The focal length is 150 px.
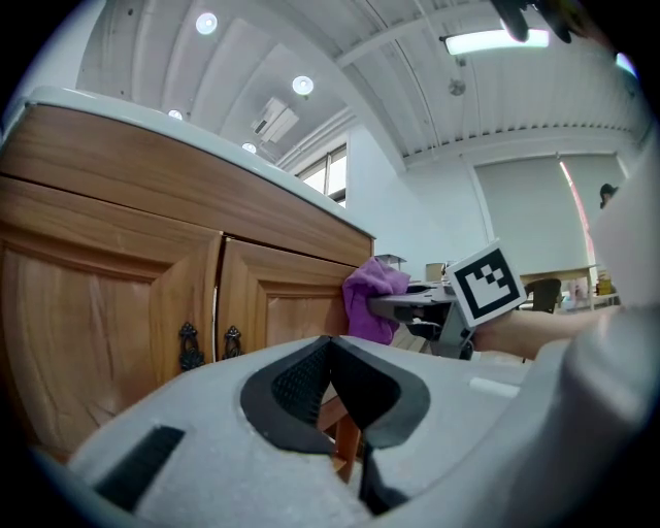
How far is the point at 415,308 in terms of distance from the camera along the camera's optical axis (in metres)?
0.17

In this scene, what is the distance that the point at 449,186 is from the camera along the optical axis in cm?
192.2

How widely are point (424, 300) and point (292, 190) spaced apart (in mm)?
207

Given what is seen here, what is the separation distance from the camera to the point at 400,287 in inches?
8.87

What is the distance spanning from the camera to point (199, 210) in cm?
10.7

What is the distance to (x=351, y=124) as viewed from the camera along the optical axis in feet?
11.15

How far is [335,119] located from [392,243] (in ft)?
12.21

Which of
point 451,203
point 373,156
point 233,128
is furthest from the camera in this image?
point 233,128

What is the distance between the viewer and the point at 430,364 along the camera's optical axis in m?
0.06

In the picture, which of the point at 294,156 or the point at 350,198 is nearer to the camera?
the point at 350,198

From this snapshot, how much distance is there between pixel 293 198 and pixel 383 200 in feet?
9.29

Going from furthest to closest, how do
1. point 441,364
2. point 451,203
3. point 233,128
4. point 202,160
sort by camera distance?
point 233,128 > point 451,203 > point 202,160 > point 441,364

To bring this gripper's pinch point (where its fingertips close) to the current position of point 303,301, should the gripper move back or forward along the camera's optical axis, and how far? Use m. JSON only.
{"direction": "forward", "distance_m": 0.083}

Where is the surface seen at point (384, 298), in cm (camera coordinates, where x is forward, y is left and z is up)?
(20.3, -7.3, -5.1)

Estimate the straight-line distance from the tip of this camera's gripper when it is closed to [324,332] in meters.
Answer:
0.12

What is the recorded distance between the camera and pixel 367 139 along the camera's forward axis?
3067mm

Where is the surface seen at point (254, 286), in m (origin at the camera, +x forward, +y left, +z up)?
(0.143, 0.074, -0.025)

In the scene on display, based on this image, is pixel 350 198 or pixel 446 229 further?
pixel 350 198

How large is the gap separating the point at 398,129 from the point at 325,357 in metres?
3.04

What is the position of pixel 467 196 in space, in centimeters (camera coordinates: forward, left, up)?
(173.4, -198.7, 93.7)

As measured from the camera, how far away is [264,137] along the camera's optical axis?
4.11 m

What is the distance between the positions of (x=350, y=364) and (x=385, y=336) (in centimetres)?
16.0

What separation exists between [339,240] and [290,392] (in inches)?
8.51

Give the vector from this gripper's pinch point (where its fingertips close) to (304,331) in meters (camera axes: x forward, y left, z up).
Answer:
(0.080, 0.041, -0.038)

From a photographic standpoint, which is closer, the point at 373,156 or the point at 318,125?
the point at 373,156

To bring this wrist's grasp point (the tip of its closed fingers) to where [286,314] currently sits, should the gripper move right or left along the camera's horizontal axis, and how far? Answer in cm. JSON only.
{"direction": "left", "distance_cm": 5.9}

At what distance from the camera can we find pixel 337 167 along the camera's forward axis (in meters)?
4.04
